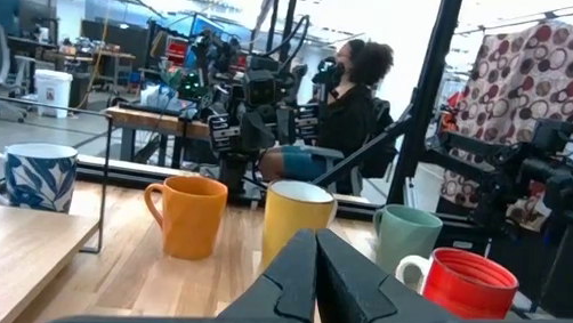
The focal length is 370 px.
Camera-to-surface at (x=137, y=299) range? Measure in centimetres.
40 cm
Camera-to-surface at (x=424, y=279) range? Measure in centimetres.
42 cm
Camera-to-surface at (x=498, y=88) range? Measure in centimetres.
268 cm
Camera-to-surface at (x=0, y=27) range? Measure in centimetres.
455 cm
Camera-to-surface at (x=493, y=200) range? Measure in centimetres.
85 cm
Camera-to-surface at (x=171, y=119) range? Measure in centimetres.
182 cm
